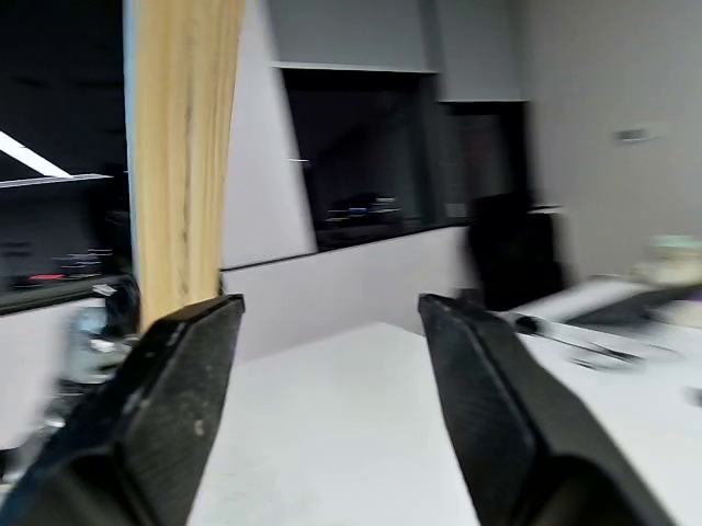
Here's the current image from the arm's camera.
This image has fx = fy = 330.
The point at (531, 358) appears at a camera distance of 6 centimetres.
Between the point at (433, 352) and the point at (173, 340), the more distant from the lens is the point at (433, 352).
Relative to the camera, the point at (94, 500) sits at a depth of 5 centimetres.
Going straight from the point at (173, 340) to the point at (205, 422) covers 2 centimetres.
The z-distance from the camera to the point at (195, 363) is 7 centimetres.
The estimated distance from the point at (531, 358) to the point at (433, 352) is 3 centimetres.
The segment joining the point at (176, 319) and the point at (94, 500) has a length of 3 centimetres.
